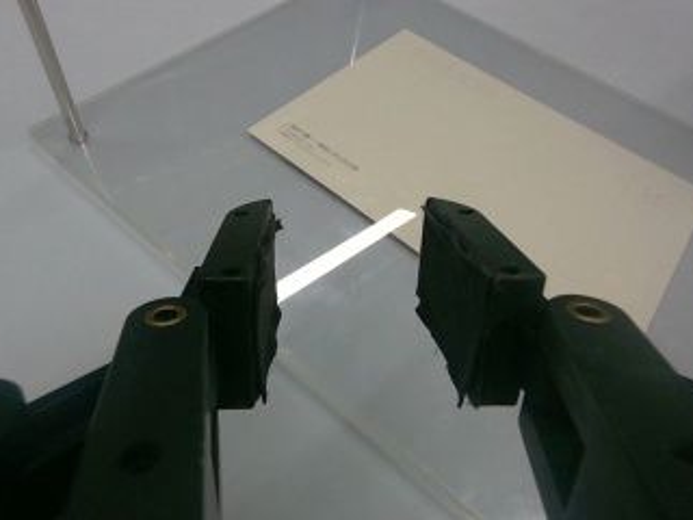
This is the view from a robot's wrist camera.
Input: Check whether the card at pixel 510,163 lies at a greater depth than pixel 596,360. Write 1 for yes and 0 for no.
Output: 1
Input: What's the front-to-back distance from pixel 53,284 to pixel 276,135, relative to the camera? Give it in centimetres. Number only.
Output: 6
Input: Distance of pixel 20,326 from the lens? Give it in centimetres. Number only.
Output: 15
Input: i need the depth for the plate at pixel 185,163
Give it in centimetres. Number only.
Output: 20
